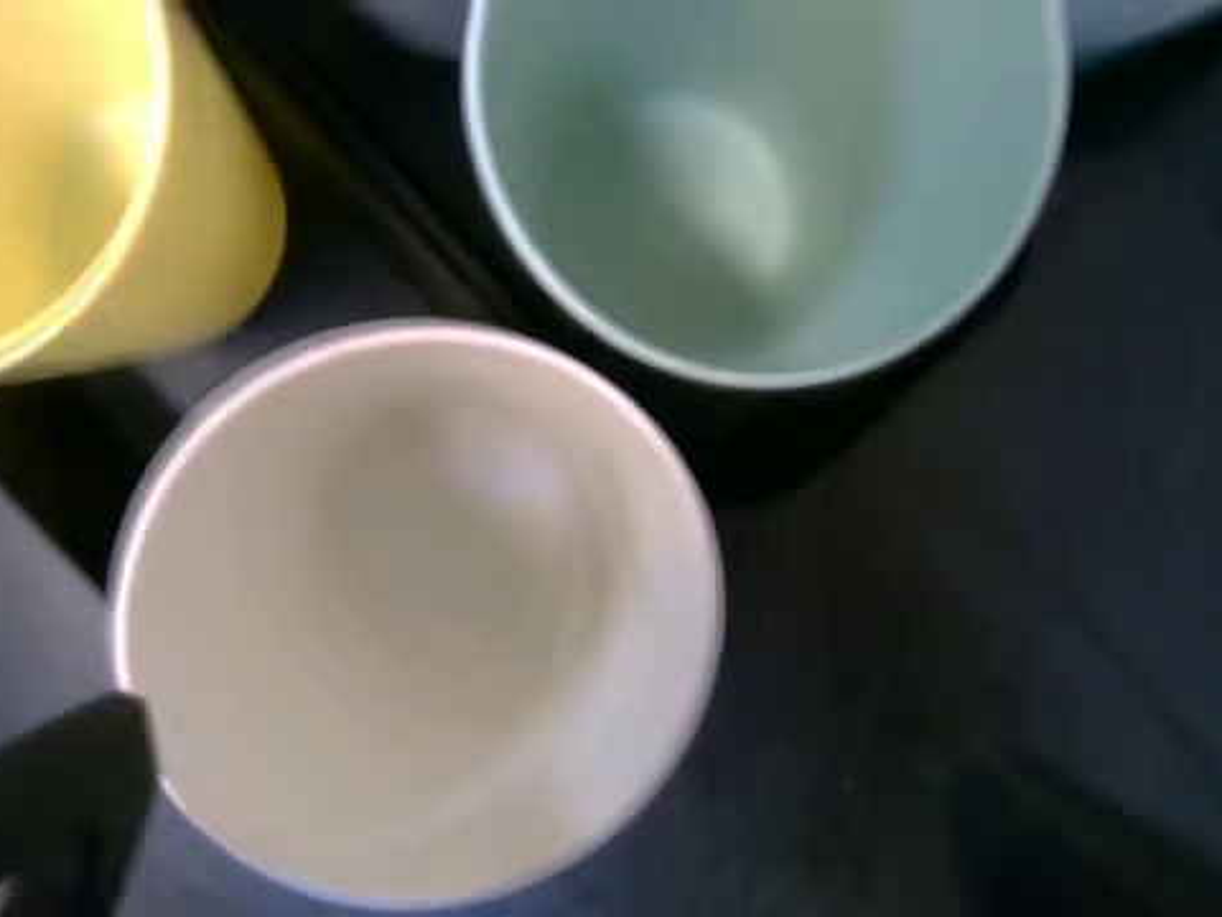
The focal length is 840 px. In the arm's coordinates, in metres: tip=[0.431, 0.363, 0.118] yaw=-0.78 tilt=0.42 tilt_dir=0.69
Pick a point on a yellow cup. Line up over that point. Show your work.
Yellow cup: pixel (11, 207)
Going straight down, the gripper lands at: (537, 590)
Gap right in the picture ≈ -0.106 m
Gap up in the picture ≈ 0.078 m
Picture right, in the arm's axes = (cos(yaw), sin(yaw)) = (cos(-0.78), sin(-0.78)) = (0.711, -0.703)
Picture up, in the arm's axes = (-sin(yaw), cos(yaw)) = (0.703, 0.711)
Move = gap right * picture right + gap up * picture up = -0.106 * (0.711, -0.703) + 0.078 * (0.703, 0.711) = (-0.021, 0.130) m
Target = tip + move = (0.431, 0.363) + (-0.021, 0.130) = (0.410, 0.493) m
Length of the move = sqrt((-0.021)^2 + 0.130^2) = 0.132 m
Lined up to begin with (within 0.02 m)? 0.132 >= 0.02, so no
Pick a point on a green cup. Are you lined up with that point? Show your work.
Green cup: pixel (765, 164)
Going straight down, the gripper lands at: (537, 590)
Gap right in the picture ≈ 0.047 m
Gap up in the picture ≈ 0.094 m
Picture right, in the arm's axes = (cos(yaw), sin(yaw)) = (cos(-0.78), sin(-0.78)) = (0.711, -0.703)
Picture up, in the arm's axes = (-sin(yaw), cos(yaw)) = (0.703, 0.711)
Move = gap right * picture right + gap up * picture up = 0.047 * (0.711, -0.703) + 0.094 * (0.703, 0.711) = (0.099, 0.034) m
Target = tip + move = (0.431, 0.363) + (0.099, 0.034) = (0.530, 0.397) m
Length of the move = sqrt(0.099^2 + 0.034^2) = 0.105 m
Lined up (within 0.02 m)? 0.105 >= 0.02, so no
